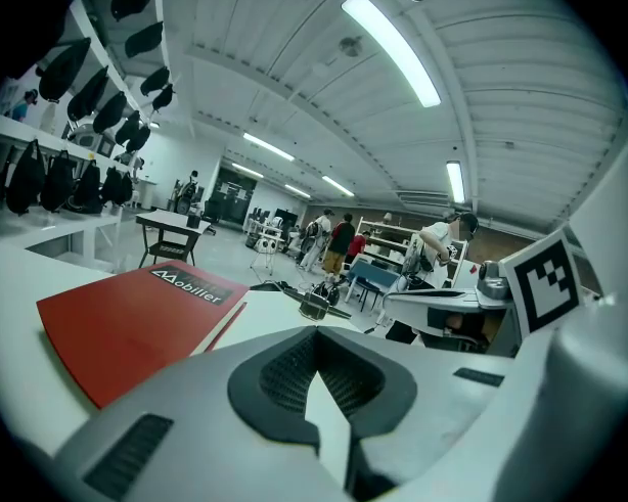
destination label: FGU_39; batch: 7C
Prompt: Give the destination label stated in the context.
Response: FGU_39

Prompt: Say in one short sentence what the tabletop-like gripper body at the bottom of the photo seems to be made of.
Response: It seems to be made of grey plastic.

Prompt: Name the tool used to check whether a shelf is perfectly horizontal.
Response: A spirit level

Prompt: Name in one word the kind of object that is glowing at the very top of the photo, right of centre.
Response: Light

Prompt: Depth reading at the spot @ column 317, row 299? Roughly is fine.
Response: 0.3 m

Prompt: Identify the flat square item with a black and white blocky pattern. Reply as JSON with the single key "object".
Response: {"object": "fiducial marker"}

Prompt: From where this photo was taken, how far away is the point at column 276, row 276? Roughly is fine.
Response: 2.8 m

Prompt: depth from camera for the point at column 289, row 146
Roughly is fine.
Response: 3.4 m

